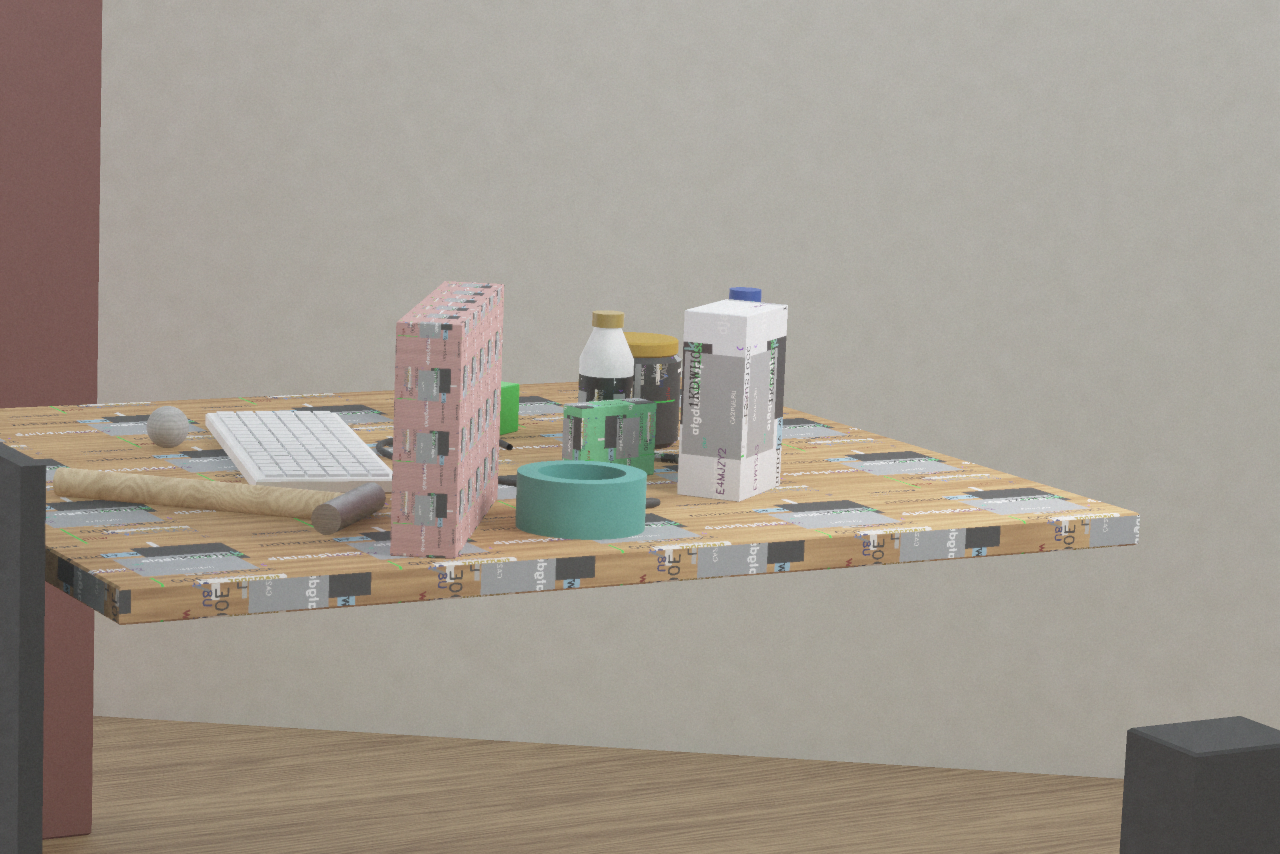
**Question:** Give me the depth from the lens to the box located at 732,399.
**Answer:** 10.3 feet

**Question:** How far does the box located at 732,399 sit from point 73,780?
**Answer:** 7.4 feet

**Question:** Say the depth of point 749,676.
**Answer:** 18.8 feet

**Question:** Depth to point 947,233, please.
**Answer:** 18.3 feet

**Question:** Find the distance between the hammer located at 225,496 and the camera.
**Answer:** 9.8 feet

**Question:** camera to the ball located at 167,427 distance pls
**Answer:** 10.8 feet

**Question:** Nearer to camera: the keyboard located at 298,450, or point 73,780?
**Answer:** The keyboard located at 298,450

